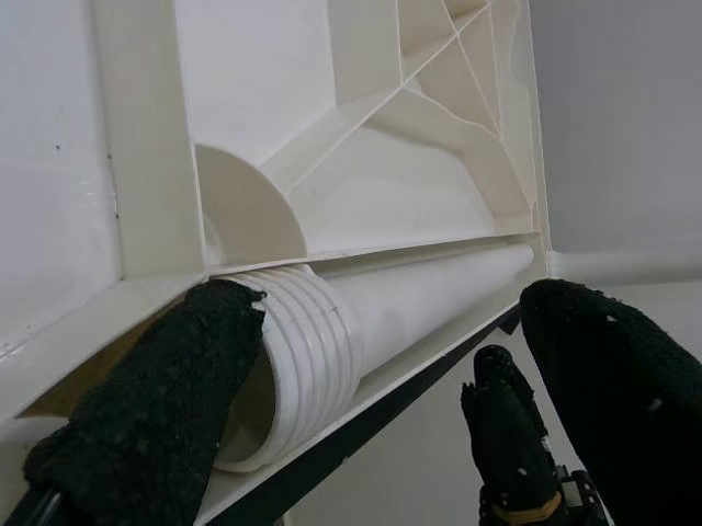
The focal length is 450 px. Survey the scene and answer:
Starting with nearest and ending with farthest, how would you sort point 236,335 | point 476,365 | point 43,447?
point 43,447 < point 236,335 < point 476,365

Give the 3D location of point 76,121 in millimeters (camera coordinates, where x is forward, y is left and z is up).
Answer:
(99, 62, 32)

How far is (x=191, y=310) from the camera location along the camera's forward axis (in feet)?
0.251

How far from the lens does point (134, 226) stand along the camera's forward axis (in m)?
0.101

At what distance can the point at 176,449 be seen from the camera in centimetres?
6.2

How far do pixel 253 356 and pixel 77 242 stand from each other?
0.156 feet

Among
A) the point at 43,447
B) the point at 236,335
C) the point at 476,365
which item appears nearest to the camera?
the point at 43,447

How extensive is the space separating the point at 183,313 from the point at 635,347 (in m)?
0.071

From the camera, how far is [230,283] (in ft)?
0.297

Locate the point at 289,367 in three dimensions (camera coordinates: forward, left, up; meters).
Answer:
(0.095, 0.013, -0.022)

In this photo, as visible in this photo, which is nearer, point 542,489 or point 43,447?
point 43,447

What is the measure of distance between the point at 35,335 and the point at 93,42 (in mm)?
66

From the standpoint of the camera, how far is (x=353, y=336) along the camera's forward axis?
0.114 m

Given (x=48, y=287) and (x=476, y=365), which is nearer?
(x=48, y=287)

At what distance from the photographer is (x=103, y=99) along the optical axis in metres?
0.103

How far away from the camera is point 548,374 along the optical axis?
8.9cm

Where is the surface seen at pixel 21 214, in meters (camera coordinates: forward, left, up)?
(0.090, 0.067, 0.010)

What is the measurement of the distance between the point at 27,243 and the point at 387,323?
97 millimetres

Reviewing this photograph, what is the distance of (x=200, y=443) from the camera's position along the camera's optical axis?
6.9cm

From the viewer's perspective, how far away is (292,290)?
10.4 cm

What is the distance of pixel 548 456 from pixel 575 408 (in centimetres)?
17.8

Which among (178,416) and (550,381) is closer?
(178,416)
